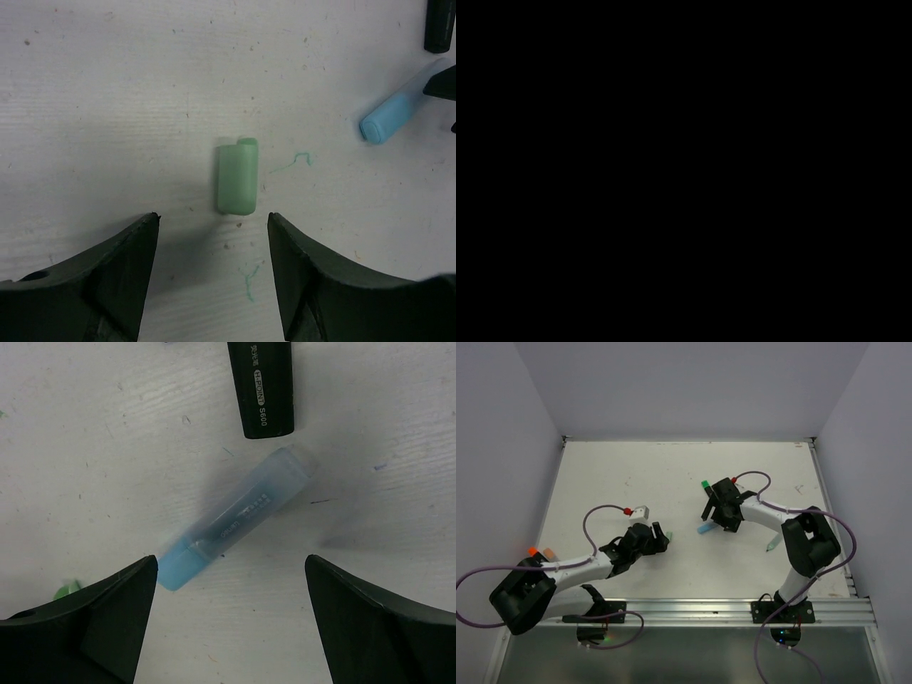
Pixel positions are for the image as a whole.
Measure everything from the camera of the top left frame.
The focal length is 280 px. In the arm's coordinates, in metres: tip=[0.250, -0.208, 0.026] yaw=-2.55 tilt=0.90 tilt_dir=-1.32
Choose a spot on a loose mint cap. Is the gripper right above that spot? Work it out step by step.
Loose mint cap: pixel (236, 178)
Going straight down, the gripper lands at: (206, 213)
Offset right in the picture ≈ 0.013 m
Offset up in the picture ≈ 0.021 m
Picture right, in the arm's axes = (cos(yaw), sin(yaw)) = (cos(-2.55), sin(-2.55)) = (-0.830, -0.558)
Picture up, in the arm's axes = (-sin(yaw), cos(yaw)) = (0.558, -0.830)
Move = offset right × picture right + offset up × picture up = 0.013 × (-0.830, -0.558) + 0.021 × (0.558, -0.830) = (0.001, -0.025) m
New position = tip + move = (0.250, -0.208) + (0.001, -0.025) = (0.251, -0.233) m
Length of the move = √(0.001² + (-0.025)²) = 0.025 m
Lined up (within 0.02 m)? 0.025 ≥ 0.02, so no
